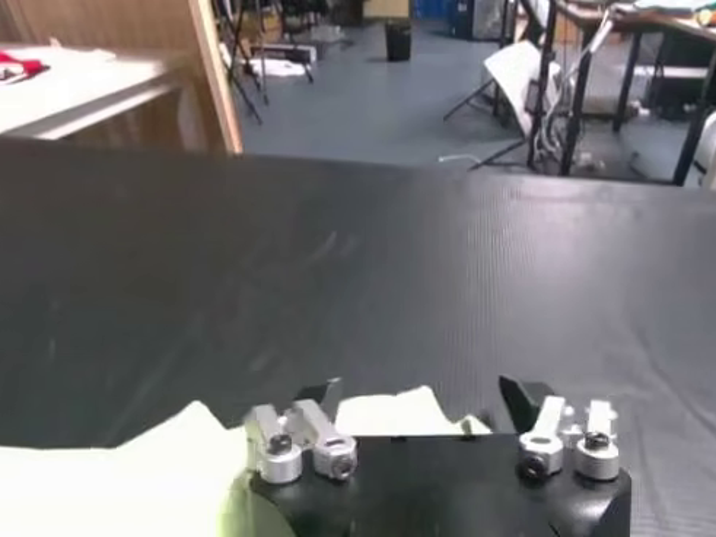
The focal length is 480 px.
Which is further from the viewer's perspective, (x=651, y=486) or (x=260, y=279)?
(x=260, y=279)

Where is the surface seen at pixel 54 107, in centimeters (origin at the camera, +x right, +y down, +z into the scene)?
(-46.8, -24.9, 78.5)

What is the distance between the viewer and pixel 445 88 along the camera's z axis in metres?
3.814

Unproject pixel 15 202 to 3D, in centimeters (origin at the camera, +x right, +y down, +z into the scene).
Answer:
(-31.0, -6.0, 46.2)

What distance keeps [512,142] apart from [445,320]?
2.719 meters

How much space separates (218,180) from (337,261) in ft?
0.632

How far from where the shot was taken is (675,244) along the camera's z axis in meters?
0.338

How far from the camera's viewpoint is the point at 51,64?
3.151 feet

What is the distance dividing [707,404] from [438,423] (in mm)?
135

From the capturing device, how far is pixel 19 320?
31.6cm

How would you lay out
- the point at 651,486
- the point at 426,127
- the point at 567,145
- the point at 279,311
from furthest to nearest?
the point at 426,127 → the point at 567,145 → the point at 279,311 → the point at 651,486

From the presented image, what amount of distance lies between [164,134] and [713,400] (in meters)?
1.212

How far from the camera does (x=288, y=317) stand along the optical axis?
301 millimetres

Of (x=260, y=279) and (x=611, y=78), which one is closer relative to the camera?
(x=260, y=279)

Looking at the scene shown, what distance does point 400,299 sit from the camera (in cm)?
30.8

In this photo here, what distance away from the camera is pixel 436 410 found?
0.749 feet

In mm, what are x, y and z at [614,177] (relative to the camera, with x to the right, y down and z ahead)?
(1269, -451, 2271)

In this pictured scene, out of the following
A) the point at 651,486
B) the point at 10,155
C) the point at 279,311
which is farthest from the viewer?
the point at 10,155

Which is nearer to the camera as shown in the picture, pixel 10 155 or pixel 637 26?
pixel 10 155

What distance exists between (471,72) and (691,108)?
1.816 m

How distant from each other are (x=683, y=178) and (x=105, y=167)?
2.148 metres

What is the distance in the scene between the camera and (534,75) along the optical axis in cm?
290.1

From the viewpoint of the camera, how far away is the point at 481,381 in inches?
9.69
